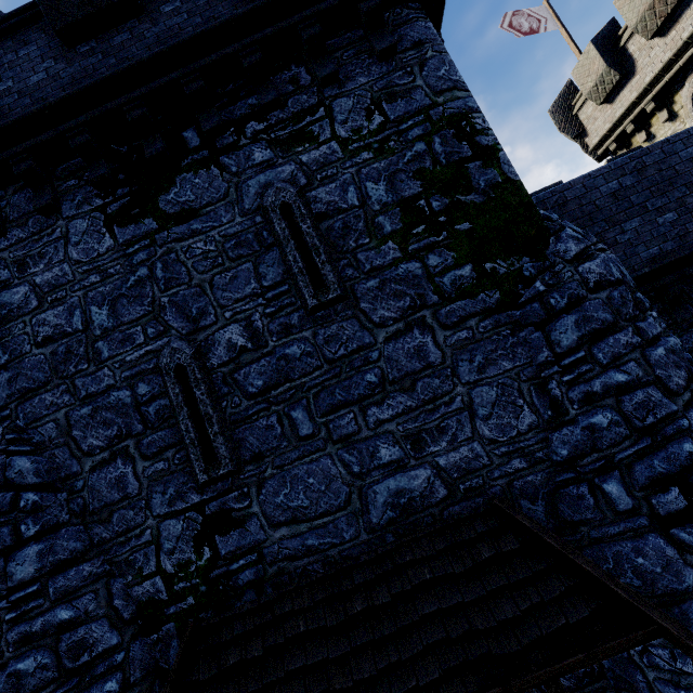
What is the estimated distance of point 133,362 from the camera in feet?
17.1

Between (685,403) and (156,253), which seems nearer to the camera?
(685,403)

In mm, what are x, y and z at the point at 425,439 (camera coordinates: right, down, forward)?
(1061, 1251, 4684)

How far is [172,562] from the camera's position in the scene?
15.6 ft

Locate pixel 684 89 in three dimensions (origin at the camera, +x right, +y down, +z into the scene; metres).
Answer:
(11.09, -8.42, 11.35)

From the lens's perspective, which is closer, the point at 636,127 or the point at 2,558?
the point at 2,558

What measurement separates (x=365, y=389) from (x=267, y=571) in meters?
2.75

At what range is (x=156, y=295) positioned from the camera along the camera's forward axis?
5340mm

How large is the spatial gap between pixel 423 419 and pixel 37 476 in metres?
5.56

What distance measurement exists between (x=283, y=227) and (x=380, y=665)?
5547 millimetres

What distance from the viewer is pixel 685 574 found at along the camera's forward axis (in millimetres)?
3734

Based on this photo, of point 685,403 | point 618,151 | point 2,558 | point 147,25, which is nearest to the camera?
point 685,403

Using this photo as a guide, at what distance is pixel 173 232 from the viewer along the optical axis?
17.9 feet

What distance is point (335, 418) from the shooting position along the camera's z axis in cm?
483

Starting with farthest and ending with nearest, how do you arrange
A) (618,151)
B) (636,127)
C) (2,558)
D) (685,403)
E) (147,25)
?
(618,151), (636,127), (147,25), (2,558), (685,403)

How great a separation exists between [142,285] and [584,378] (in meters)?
6.45

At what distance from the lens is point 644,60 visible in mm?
11734

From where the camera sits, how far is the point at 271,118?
5.58 m

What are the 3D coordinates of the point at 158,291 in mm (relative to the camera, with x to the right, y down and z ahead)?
(-2897, -843, 5344)

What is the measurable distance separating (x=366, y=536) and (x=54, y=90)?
8.19m

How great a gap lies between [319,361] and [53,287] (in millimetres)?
4476

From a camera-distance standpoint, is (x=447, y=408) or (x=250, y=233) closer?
(x=447, y=408)

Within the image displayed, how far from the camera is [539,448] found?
4.54 meters
